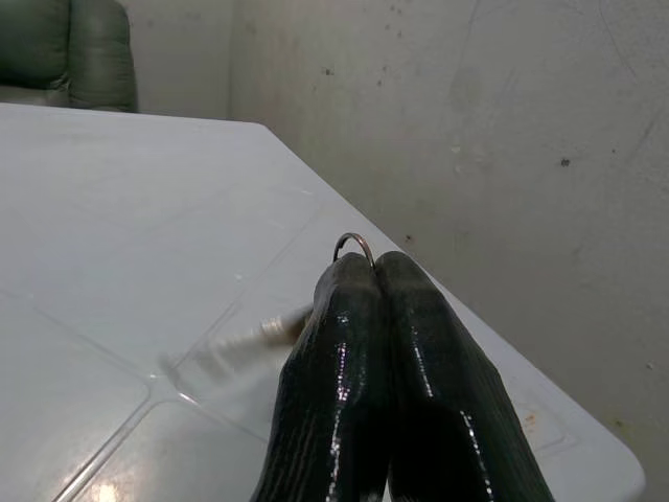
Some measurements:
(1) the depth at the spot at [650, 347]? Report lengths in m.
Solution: around 0.378 m
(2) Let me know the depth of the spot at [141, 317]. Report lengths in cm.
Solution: around 26.3 cm
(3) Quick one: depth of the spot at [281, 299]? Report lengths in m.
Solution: around 0.302 m
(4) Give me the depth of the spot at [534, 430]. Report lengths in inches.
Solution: around 9.2 in
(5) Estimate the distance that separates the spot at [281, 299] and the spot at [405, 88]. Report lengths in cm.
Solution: around 51.4 cm
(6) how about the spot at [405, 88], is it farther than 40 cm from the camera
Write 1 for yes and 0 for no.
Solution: 1
